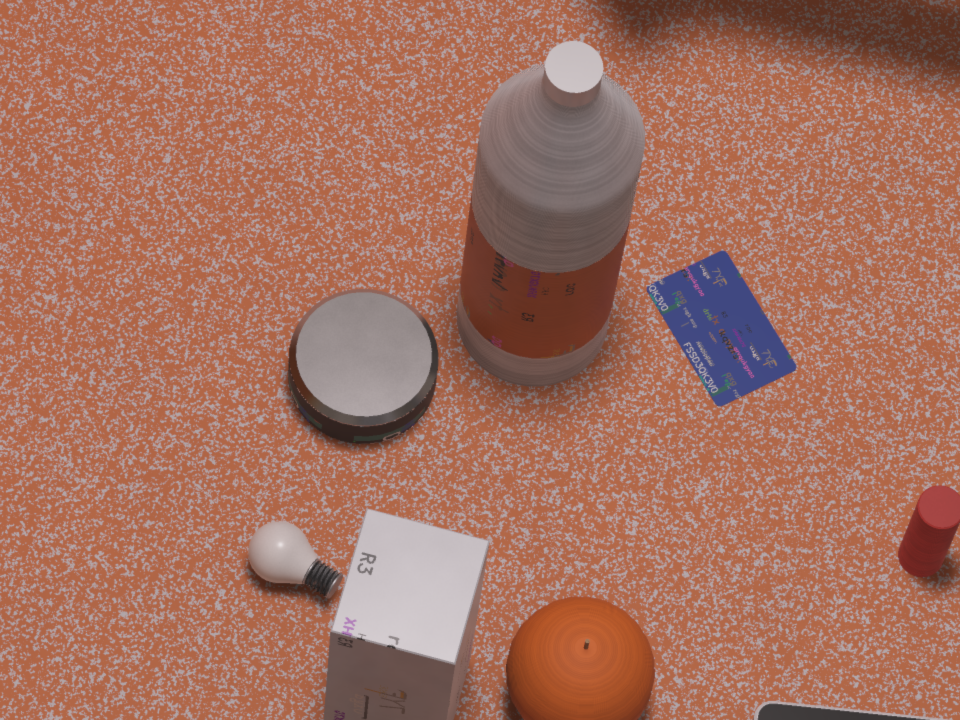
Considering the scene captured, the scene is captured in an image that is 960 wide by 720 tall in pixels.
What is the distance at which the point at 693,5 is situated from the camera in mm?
2596

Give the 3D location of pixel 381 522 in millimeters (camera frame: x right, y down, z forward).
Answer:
(-51, 85, 2253)

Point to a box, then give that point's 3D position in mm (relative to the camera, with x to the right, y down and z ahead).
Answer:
[404,622], at (-39, 135, 2231)

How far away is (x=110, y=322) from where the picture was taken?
8.168 ft

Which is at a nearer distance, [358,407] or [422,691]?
[422,691]

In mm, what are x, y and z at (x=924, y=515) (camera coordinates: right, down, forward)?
(245, 86, 2388)

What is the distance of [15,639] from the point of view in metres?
2.408

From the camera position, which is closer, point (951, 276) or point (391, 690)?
point (391, 690)

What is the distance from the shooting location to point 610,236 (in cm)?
233.3

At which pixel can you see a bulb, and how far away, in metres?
(290,559), 2.405 metres

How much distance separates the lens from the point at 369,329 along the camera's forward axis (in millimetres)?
2459

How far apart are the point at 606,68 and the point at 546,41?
0.130 ft

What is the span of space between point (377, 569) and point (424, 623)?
3.8 centimetres

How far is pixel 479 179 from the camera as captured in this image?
2315mm

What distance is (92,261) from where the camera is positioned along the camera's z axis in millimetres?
2505

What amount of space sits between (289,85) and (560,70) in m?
0.371

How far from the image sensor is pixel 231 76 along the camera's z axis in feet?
8.394

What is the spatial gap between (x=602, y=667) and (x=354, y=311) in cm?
26.6
